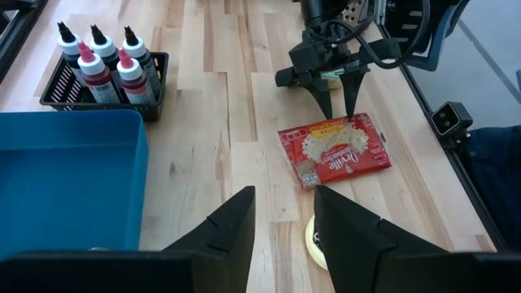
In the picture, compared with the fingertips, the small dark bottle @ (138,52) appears higher.
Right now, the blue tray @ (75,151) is 0.380 m from the gripper tips.
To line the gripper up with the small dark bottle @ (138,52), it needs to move 0.181 m to the left.
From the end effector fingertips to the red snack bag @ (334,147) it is 0.313 m.
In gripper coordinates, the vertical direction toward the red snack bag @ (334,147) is down.
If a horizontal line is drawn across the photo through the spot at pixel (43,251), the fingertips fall above it.
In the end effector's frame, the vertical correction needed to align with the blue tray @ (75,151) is 0.075 m down.
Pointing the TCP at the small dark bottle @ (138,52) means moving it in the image up.
